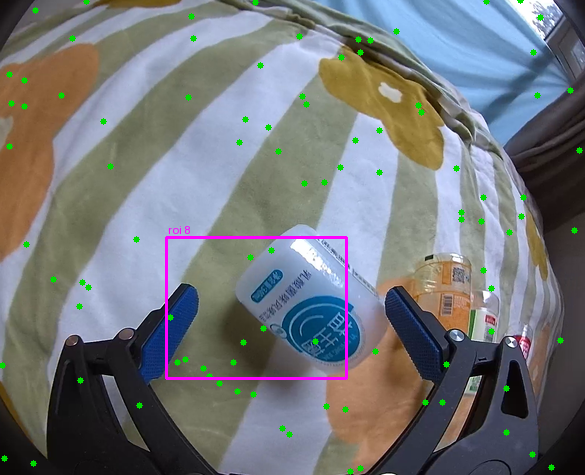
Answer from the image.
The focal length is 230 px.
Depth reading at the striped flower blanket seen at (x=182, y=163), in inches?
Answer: approx. 6.3 inches
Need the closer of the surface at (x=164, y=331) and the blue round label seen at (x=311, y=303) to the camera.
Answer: the surface at (x=164, y=331)
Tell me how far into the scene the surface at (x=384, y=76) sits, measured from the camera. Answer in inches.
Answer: approx. 11.9 inches
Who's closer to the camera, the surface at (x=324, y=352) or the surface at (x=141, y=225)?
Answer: the surface at (x=324, y=352)
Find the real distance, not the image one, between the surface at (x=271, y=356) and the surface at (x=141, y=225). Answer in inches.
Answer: approx. 5.0 inches
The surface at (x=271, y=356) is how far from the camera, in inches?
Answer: approx. 5.4 inches
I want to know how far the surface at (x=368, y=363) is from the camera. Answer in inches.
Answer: approx. 6.1 inches
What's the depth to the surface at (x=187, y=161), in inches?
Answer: approx. 6.4 inches
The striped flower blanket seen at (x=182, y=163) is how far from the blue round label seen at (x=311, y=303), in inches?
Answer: approx. 5.7 inches
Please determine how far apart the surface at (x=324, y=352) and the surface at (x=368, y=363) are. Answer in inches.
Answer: approx. 3.2 inches
